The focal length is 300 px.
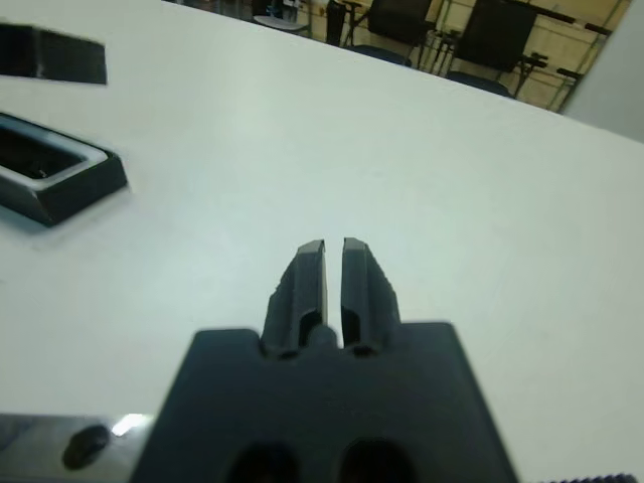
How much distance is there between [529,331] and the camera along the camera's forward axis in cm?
15.8

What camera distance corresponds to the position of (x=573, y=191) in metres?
0.292

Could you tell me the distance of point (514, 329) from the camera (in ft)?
0.515

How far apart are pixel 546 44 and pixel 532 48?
8.2 centimetres

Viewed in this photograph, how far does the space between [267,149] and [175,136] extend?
0.228ft

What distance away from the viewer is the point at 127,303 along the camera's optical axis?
0.127 m

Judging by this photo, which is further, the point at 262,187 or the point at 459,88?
the point at 459,88

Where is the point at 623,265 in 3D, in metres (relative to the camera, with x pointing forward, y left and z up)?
(0.219, -0.218, -0.005)

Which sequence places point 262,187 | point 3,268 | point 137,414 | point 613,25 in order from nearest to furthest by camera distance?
point 137,414, point 3,268, point 262,187, point 613,25

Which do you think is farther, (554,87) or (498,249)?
(554,87)

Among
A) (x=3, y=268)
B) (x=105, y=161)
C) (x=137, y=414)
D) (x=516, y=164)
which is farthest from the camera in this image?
(x=516, y=164)

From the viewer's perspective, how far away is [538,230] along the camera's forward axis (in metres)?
0.230

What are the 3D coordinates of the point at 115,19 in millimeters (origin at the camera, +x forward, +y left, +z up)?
(433, 325, 358)

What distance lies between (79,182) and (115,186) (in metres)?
0.020

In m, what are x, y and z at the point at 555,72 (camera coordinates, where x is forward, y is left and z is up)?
(1.977, -1.511, 1.253)

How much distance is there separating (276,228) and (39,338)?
0.113 m

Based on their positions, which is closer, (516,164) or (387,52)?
(516,164)

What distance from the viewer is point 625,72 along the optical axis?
1.703 meters

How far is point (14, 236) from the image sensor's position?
0.456ft

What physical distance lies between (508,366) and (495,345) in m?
0.011

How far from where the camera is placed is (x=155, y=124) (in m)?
0.238

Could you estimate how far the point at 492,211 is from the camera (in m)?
0.236

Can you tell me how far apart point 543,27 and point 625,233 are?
2.451 meters
